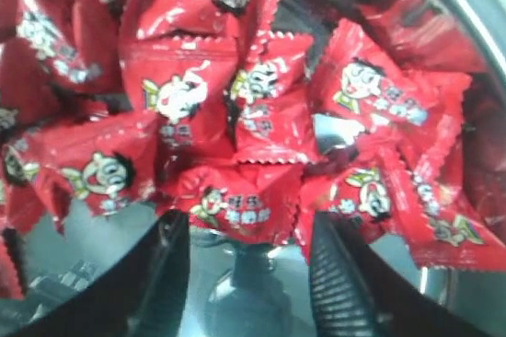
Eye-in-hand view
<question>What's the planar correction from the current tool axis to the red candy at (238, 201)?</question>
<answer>Left: 0.3 cm / up: 1.2 cm.</answer>
